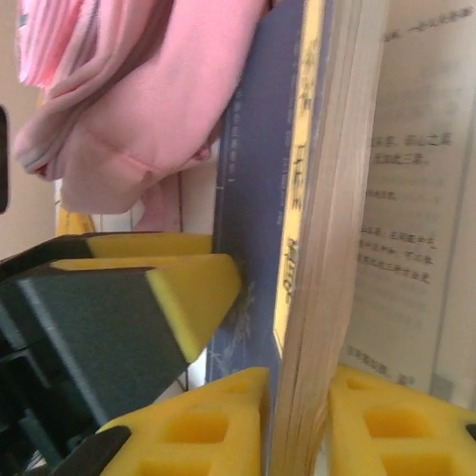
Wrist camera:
### Determine whether the gripper is lined up with the book @ (453, 111) to a tolerance of 30 millimetres.
(A) Yes
(B) No
B

### how far to the printed page @ (436, 42) from the fingertips
(A) 98 millimetres
(B) 64 millimetres
A

### Looking down the gripper's axis, how far ahead of the tips is the book @ (453, 111)?
(A) 39 millimetres
(B) 20 millimetres
(C) 152 millimetres
(D) 77 millimetres
A

